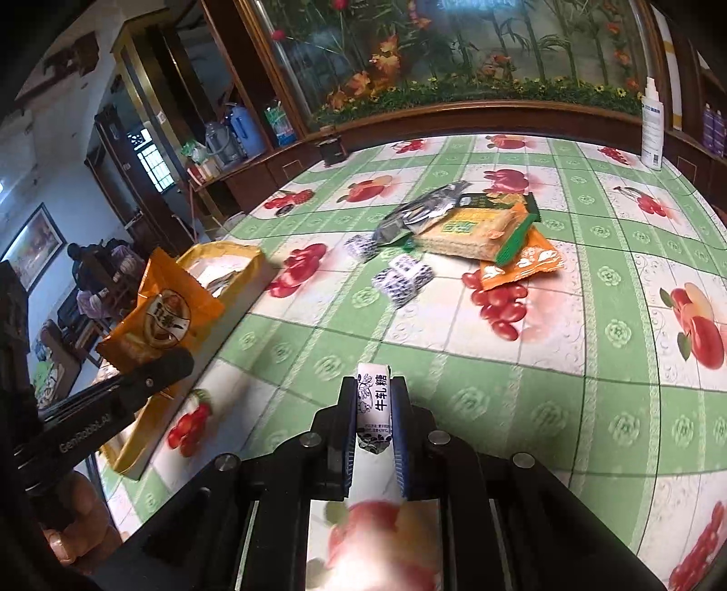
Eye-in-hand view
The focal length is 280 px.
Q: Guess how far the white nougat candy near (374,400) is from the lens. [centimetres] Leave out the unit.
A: 10.9
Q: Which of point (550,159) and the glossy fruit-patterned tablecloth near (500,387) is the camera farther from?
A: point (550,159)
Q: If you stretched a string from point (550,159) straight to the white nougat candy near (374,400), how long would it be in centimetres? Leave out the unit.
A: 43.9
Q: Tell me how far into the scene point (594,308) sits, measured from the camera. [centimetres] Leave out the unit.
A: 15.4
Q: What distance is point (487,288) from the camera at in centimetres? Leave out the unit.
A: 19.4
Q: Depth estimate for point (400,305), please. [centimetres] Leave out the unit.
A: 21.4
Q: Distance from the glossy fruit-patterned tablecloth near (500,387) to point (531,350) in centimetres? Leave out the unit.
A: 3.3
